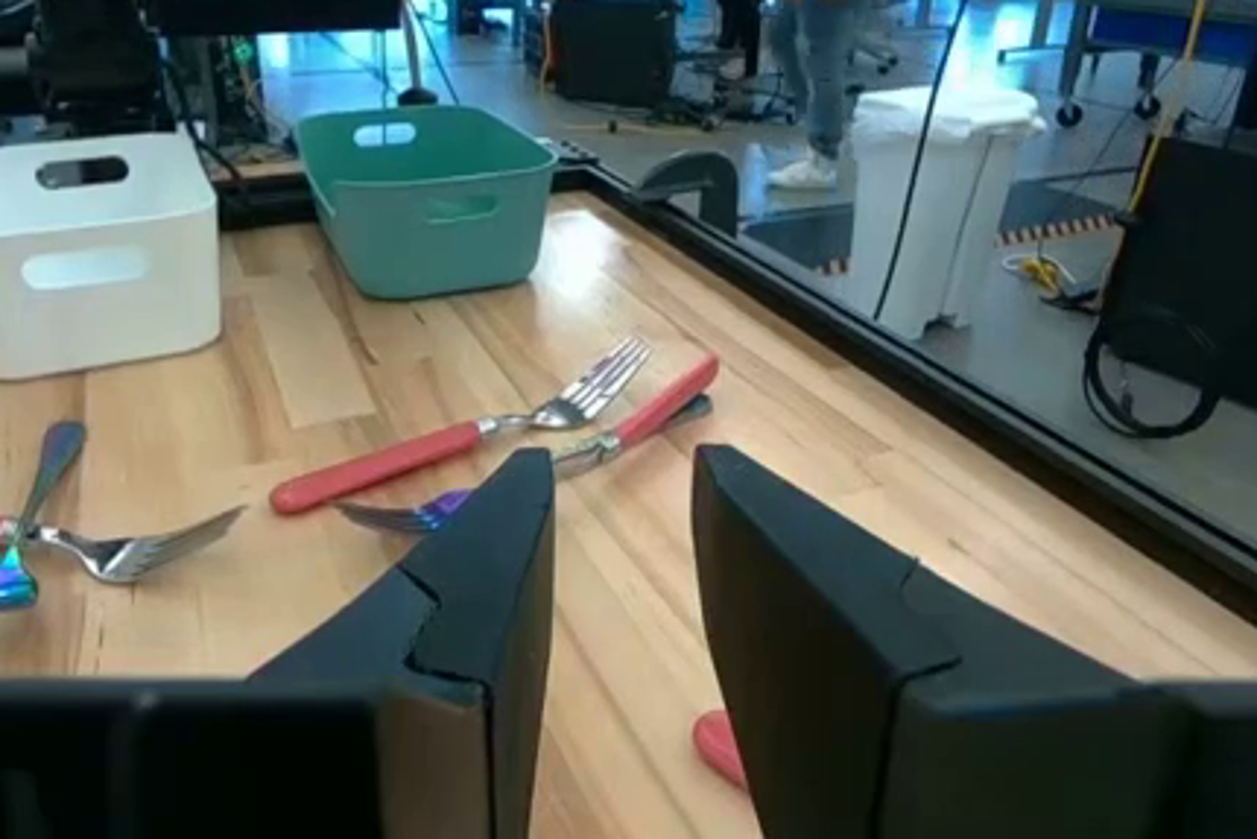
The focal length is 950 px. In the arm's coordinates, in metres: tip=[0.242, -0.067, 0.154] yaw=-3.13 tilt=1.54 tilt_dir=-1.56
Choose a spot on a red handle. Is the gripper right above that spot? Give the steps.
Red handle: pixel (331, 483)
Where the gripper would land: below the image
Gap right in the image ≈ -0.098 m
Gap up in the image ≈ 0.248 m
Image right, in the arm's axes = (cos(yaw), sin(yaw)) = (cos(-3.13), sin(-3.13)) = (-1.000, -0.012)
Image up, in the arm's axes = (-sin(yaw), cos(yaw)) = (0.012, -1.000)
Move = gap right · image right + gap up · image up = -0.098 · (-1.000, -0.012) + 0.248 · (0.012, -1.000) = (0.101, -0.247) m
Target = tip + move = (0.242, -0.067) + (0.101, -0.247) = (0.343, -0.314) m
Distance to move = √(0.101² + (-0.247)²) = 0.267 m
Lined up (within 0.02 m)? 0.267 ≥ 0.02, so no
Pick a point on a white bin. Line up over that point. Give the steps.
White bin: pixel (77, 267)
Where the gripper would land: below the image
Gap right in the image ≈ -0.246 m
Gap up in the image ≈ 0.355 m
Image right, in the arm's axes = (cos(yaw), sin(yaw)) = (cos(-3.13), sin(-3.13)) = (-1.000, -0.012)
Image up, in the arm's axes = (-sin(yaw), cos(yaw)) = (0.012, -1.000)
Move = gap right · image right + gap up · image up = -0.246 · (-1.000, -0.012) + 0.355 · (0.012, -1.000) = (0.250, -0.352) m
Target = tip + move = (0.242, -0.067) + (0.250, -0.352) = (0.492, -0.419) m
Distance to move = √(0.250² + (-0.352)²) = 0.432 m
Lined up before the move (within 0.02 m)? 0.432 ≥ 0.02, so no
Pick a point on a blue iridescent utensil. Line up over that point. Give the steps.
Blue iridescent utensil: pixel (1, 591)
Where the gripper would land: below the image
Gap right in the image ≈ -0.194 m
Gap up in the image ≈ 0.167 m
Image right, in the arm's axes = (cos(yaw), sin(yaw)) = (cos(-3.13), sin(-3.13)) = (-1.000, -0.012)
Image up, in the arm's axes = (-sin(yaw), cos(yaw)) = (0.012, -1.000)
Move = gap right · image right + gap up · image up = -0.194 · (-1.000, -0.012) + 0.167 · (0.012, -1.000) = (0.196, -0.165) m
Target = tip + move = (0.242, -0.067) + (0.196, -0.165) = (0.438, -0.232) m
Distance to move = √(0.196² + (-0.165)²) = 0.256 m
Lined up before the move (within 0.02 m)? 0.256 ≥ 0.02, so no
